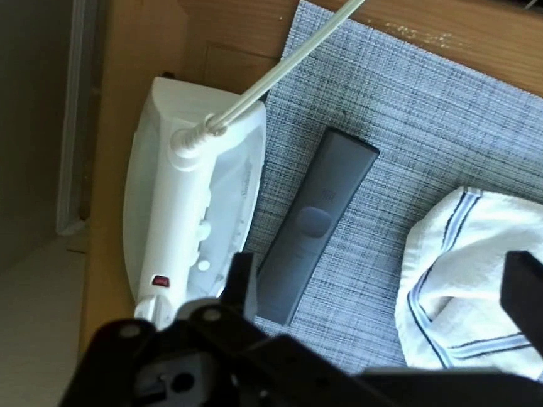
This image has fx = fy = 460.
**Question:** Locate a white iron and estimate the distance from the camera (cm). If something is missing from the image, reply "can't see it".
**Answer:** (171, 206), 30 centimeters

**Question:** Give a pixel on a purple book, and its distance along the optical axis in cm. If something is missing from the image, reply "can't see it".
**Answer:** can't see it

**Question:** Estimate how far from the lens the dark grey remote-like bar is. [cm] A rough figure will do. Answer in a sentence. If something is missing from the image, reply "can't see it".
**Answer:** By my estimate, the dark grey remote-like bar is 42 centimeters from the camera.

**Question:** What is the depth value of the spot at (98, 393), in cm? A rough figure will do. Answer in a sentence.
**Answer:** In camera coordinates, the spot at (98, 393) has a depth of 9 centimeters.

